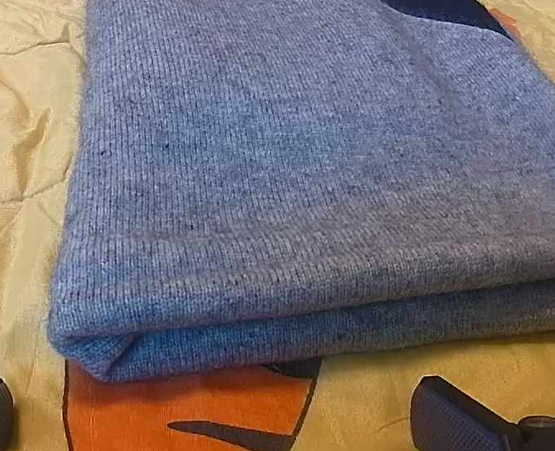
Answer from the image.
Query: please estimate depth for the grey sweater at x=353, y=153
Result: The depth is 0.198 meters.
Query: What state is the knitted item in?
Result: Folded and lying flat
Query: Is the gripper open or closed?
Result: The gripper is open, with its dark fingers apart at the left and right edges.
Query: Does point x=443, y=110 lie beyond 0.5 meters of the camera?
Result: no
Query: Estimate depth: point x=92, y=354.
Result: 0.143 meters.
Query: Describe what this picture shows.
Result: A blue-grey knitted garment lies folded on a yellow and orange patterned fabric, with dark gripper fingers at the bottom corners.
